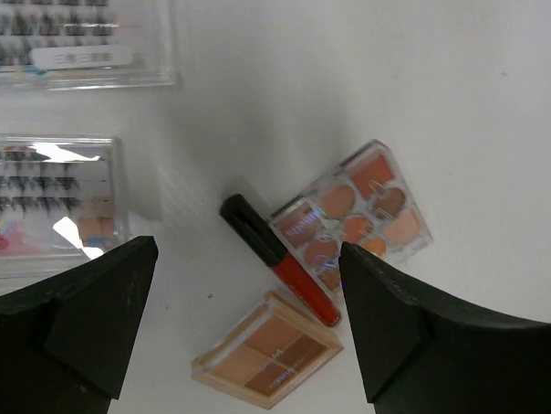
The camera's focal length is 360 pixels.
If a robot that mixes up left and right were told to grab the one on the left in this view, which of the small round-pan palette at [361, 204] or the square brown palette at [275, 348] would it grab?
Answer:
The small round-pan palette.
If an object at the centre and the small round-pan palette at [361, 204] were listed from right to left, would the small round-pan palette at [361, 204] be listed after or before the centre object?
Answer:
Before.
